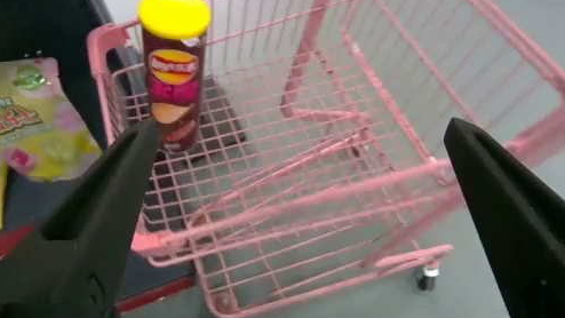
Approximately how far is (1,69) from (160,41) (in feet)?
0.85

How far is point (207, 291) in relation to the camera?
3.015 ft

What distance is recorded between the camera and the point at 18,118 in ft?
1.62

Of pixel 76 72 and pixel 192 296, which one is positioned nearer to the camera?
pixel 76 72

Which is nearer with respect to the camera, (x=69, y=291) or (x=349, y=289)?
(x=69, y=291)

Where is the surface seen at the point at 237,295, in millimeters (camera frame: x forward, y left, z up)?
(951, 112, -339)

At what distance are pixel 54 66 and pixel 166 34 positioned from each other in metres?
0.22

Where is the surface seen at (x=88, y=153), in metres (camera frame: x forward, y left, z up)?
(0.580, 0.300, 0.008)

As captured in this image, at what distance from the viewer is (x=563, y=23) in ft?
5.25

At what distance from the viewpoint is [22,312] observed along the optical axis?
0.207 feet

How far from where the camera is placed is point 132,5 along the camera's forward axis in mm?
1472

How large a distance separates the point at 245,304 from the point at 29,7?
0.77m

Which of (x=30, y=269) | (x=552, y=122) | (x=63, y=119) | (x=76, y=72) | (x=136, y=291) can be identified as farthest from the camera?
(x=136, y=291)

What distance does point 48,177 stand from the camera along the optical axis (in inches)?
22.73

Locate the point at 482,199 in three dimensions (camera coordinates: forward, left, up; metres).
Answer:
(0.107, -0.055, -0.011)

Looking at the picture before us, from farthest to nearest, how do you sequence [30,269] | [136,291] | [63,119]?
[136,291], [63,119], [30,269]

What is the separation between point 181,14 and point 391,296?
909 millimetres

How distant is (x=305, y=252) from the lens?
1024 millimetres

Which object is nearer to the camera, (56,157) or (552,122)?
(552,122)

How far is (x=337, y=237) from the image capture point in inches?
41.05

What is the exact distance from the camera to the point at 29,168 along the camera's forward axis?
0.55 metres

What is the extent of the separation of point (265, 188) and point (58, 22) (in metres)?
0.68

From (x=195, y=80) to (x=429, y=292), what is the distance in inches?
35.14
